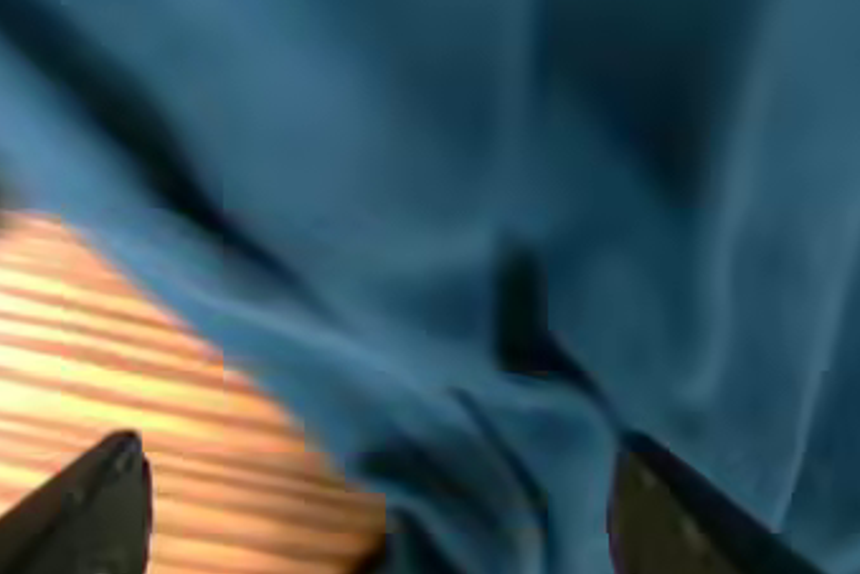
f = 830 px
How deep is the shirt at pixel [719, 52] relative to the fingertips, in the gripper's pointing direction? Tell me briefly. Approximately 7.3cm.
Could you tell me how far to the left or right the shirt at pixel [719, 52] is from the fingers? Tell me briefly. 6.1cm right.
